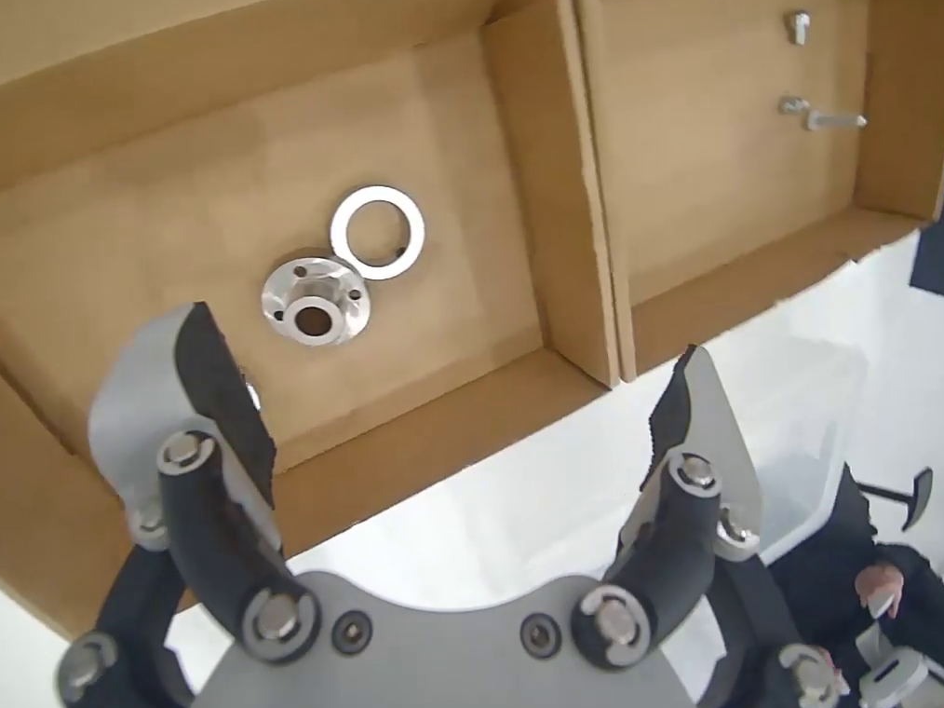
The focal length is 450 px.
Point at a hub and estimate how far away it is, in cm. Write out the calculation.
Position in the image: (317, 299)
Opposite edges: (261, 307), (368, 296)
Apparent size = √((368 - 261)² + (307 - 296)²) = 108 px
Physical size ≈ 5.5 cm
Depth = focal length · physical size / apparent size = 450 · 5.5 / 108 = 22.9 cm
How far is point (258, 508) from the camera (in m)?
0.079
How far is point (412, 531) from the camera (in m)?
0.348
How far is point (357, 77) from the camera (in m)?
0.218
